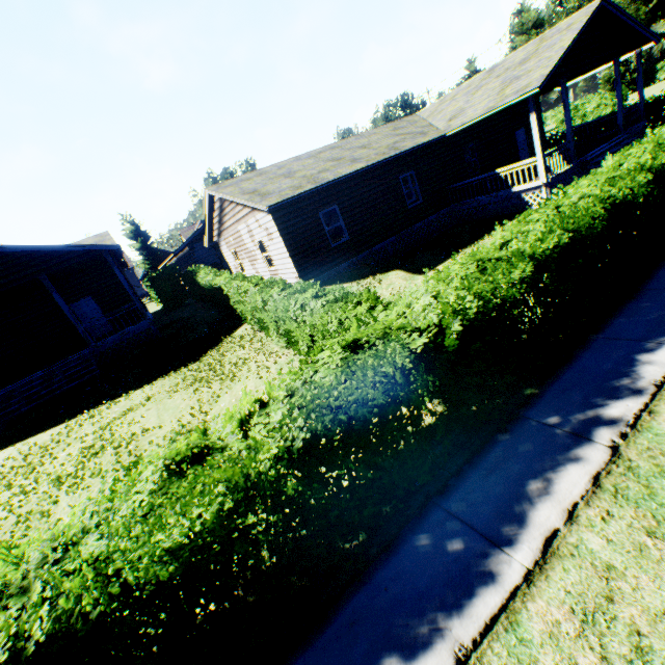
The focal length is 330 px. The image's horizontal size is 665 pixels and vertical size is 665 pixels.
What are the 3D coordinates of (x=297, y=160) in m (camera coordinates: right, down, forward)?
(-1.87, -9.23, 17.84)

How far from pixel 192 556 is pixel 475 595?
2585 mm

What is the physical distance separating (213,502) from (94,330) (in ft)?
67.0

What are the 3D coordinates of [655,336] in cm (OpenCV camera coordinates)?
(486, 5, 501)

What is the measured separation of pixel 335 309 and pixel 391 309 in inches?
57.1

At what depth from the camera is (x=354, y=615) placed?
10.7ft

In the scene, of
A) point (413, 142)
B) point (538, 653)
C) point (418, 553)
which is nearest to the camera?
point (538, 653)

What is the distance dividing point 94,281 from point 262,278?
39.2ft

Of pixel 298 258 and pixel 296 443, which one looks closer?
pixel 296 443

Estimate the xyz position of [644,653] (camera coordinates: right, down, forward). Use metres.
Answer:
(2.20, 2.26, 2.35)

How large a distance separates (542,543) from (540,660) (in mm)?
924

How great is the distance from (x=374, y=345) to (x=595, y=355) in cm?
354

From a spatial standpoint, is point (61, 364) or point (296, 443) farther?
point (61, 364)

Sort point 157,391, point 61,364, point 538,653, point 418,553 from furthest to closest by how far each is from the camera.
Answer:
point 61,364, point 157,391, point 418,553, point 538,653

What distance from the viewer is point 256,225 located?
15.3 meters

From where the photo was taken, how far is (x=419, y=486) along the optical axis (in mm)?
4129

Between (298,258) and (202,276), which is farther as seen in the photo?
(202,276)

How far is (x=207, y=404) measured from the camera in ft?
30.3

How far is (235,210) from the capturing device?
16391 millimetres

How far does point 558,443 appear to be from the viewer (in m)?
4.06

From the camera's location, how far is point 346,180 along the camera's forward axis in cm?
1496

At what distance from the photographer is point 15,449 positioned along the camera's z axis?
412 inches

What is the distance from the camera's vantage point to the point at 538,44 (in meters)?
15.2
